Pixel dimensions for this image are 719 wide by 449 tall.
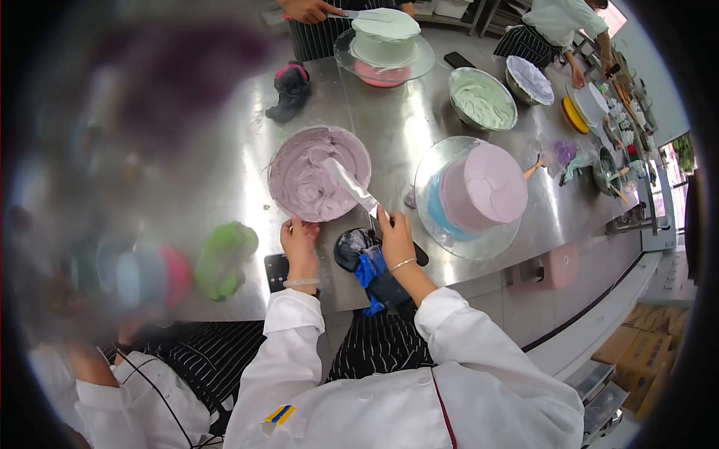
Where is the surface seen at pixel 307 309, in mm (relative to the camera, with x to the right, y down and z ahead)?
(-77, 141, 369)

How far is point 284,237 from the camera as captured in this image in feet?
1.451

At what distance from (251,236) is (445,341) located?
0.508 m

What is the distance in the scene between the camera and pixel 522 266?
1178 millimetres

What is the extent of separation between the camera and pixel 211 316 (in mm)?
540

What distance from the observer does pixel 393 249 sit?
1.440ft

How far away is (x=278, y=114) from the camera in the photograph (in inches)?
22.08

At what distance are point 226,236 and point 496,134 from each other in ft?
2.901

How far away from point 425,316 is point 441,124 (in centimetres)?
59.9

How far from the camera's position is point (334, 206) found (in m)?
0.489

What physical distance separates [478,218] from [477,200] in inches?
4.69

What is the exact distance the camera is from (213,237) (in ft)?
1.814

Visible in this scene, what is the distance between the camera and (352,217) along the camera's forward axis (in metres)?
0.588

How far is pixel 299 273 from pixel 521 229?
2.034 feet

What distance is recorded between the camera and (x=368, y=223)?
1.864 feet

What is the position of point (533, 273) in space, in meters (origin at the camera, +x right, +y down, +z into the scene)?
(1.320, 0.342, 1.266)

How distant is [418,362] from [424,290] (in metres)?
0.182

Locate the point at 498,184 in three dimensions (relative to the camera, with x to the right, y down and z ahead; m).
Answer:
(0.271, -0.080, 0.361)
